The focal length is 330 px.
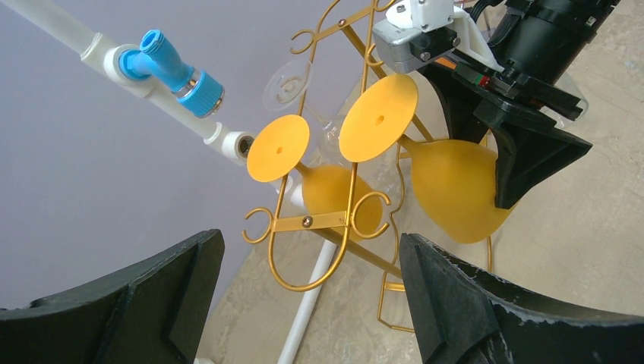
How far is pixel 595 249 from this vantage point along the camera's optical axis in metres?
0.41

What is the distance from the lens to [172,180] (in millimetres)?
609

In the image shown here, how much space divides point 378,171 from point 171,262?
582mm

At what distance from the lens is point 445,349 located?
0.09 metres

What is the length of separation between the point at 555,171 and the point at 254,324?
60.9 centimetres

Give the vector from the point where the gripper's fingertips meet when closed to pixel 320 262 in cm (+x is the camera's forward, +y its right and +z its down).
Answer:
(46.6, -0.5, 12.1)

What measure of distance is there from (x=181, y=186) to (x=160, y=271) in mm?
578

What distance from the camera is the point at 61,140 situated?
491 millimetres

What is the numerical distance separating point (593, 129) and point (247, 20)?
1.959 feet

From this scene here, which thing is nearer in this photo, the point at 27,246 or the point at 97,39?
the point at 97,39

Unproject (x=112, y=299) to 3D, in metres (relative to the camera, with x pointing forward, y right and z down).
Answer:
(0.073, -0.049, 0.026)

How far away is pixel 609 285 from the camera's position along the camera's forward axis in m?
0.39

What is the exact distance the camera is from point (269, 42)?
0.64 metres

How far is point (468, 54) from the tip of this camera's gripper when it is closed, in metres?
0.16

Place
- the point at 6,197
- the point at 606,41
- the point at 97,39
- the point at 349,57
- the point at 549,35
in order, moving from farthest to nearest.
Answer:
the point at 349,57 → the point at 606,41 → the point at 6,197 → the point at 97,39 → the point at 549,35

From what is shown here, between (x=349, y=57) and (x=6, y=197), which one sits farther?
(x=349, y=57)

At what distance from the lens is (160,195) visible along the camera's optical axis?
0.60 m

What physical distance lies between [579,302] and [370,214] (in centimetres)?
28.3

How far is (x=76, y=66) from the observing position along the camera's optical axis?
0.48 metres

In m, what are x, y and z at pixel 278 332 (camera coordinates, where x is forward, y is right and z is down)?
(0.629, -0.095, 0.286)

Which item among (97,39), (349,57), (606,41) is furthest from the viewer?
(349,57)

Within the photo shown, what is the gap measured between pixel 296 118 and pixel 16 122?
0.43 metres

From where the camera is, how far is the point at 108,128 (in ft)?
1.72

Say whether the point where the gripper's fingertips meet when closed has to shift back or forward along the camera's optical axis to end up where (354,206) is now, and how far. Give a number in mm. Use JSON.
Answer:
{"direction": "forward", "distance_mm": 109}

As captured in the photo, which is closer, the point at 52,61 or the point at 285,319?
the point at 52,61

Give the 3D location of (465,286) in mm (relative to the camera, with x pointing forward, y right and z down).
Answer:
(83, 35, 26)

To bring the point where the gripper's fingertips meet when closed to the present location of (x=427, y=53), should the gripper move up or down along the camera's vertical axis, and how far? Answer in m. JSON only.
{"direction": "up", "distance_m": 0.101}
